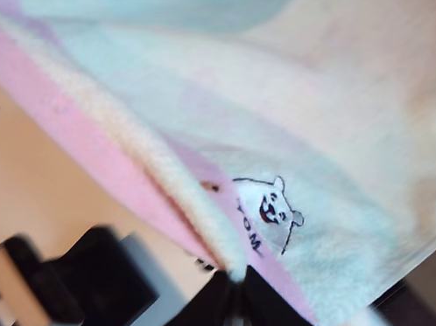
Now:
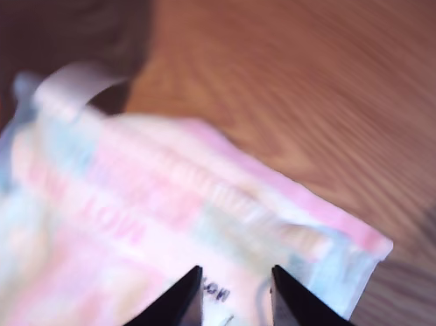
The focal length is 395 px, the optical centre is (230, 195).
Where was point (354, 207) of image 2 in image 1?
out of view
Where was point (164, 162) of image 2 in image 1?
out of view
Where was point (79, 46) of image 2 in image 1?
out of view
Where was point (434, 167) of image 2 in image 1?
out of view
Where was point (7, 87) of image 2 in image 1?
out of view
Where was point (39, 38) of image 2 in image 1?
out of view
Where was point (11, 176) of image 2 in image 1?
out of view
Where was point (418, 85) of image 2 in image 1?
out of view
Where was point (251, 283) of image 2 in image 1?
out of view
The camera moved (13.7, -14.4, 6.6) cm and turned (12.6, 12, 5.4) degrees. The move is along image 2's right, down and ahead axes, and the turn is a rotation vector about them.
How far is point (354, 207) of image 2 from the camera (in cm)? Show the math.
In image 1: out of view, so can't triangulate
Depth by eye ≈ 22.0 cm
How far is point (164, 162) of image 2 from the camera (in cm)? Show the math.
In image 1: out of view, so can't triangulate
Depth by eye ≈ 23.8 cm
